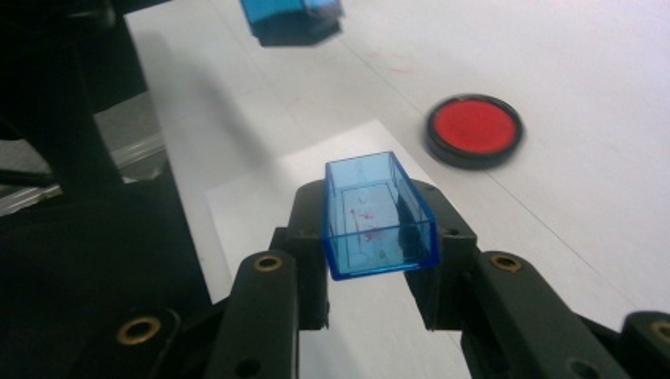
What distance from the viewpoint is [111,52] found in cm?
105.7

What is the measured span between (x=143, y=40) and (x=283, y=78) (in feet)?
0.66

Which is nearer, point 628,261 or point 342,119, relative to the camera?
point 628,261

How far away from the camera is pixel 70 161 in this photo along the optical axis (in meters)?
0.41

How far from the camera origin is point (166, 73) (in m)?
0.35

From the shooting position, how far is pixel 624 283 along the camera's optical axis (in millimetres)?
186

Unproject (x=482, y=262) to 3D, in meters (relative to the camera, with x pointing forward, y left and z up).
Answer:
(0.071, -0.031, -0.015)

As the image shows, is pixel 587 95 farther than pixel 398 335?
Yes

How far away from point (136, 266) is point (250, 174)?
0.326 ft

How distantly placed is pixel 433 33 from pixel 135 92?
1.16 meters

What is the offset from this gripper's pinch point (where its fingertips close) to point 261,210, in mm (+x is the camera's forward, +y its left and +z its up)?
(128, 60, -9)

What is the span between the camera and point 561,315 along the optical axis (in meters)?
0.06

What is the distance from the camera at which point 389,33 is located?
0.36 meters

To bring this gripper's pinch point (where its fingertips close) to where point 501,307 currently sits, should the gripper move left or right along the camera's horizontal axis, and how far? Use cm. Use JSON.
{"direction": "right", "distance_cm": 2.0}

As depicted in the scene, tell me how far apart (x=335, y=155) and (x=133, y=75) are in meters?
1.15

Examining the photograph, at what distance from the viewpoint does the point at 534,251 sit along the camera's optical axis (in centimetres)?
20.2

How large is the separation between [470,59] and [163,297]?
31.7 cm

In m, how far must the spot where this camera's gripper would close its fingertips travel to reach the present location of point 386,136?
0.17

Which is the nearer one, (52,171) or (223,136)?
(223,136)

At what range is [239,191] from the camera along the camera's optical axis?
252mm

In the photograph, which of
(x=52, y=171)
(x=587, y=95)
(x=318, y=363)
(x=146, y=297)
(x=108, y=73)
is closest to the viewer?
(x=318, y=363)

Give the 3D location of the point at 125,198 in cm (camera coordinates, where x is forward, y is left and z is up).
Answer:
(32.0, 19.6, -0.9)

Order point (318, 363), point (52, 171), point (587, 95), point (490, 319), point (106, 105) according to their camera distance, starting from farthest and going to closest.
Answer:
point (106, 105) > point (52, 171) > point (587, 95) > point (318, 363) > point (490, 319)

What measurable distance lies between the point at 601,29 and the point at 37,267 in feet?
1.62

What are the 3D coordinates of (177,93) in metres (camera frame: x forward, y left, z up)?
(0.333, 0.152, 0.092)

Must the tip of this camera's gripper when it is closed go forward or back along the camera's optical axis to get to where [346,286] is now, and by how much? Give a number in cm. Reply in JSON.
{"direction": "forward", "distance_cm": 8.9}

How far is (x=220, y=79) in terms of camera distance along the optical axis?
340mm
